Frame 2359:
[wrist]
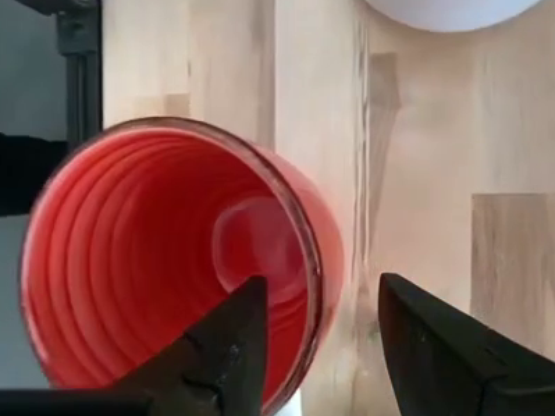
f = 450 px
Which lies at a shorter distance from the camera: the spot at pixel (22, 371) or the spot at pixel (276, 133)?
the spot at pixel (276, 133)
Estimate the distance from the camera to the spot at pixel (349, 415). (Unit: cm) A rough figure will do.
21 centimeters
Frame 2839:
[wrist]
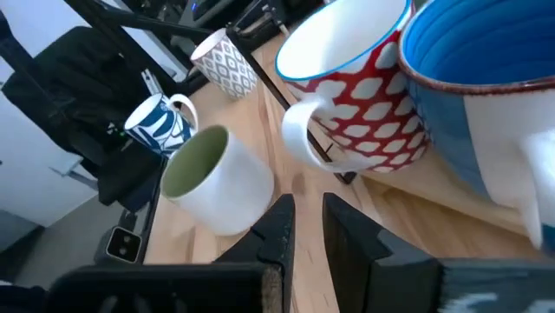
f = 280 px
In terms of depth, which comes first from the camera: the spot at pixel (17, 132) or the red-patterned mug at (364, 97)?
the red-patterned mug at (364, 97)
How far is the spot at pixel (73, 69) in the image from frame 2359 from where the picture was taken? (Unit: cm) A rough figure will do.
24 centimeters
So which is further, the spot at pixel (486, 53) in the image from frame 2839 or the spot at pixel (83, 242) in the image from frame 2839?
the spot at pixel (83, 242) in the image from frame 2839
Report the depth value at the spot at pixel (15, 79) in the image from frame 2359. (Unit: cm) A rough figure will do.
116 centimeters
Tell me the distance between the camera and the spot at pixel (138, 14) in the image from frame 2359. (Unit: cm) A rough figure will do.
23 centimeters
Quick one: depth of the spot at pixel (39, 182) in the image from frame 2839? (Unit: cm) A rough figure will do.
266 centimeters
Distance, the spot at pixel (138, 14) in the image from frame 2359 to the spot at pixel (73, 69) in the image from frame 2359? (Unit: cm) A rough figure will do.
5 centimeters
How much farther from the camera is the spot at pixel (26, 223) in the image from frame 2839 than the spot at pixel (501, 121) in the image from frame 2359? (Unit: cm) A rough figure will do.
278 centimeters
